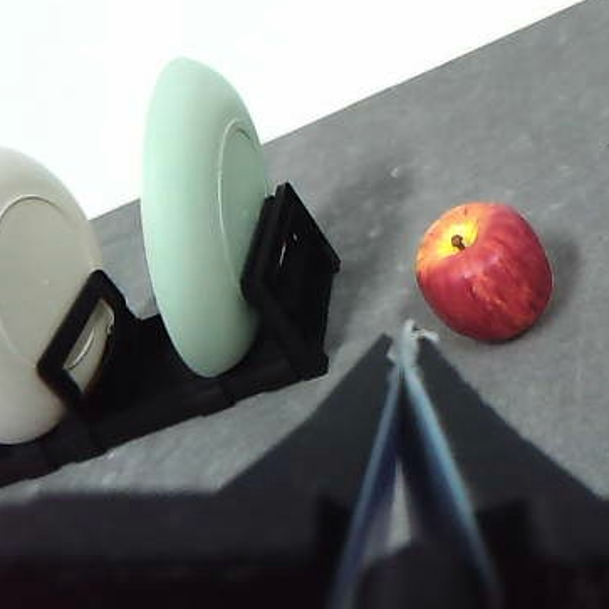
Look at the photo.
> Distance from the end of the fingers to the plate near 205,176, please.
The fingertips are 307 millimeters from the plate near 205,176.
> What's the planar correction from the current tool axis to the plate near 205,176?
Aligning the claw with the plate near 205,176 in the gripper frame takes 111 millimeters left and 61 millimeters down.
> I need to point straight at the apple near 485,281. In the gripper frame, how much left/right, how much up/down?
The alignment correction needed for the apple near 485,281 in the gripper's own frame is 37 millimeters right and 103 millimeters down.
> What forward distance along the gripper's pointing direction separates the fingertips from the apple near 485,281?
Roughly 239 millimeters ahead of the tips.
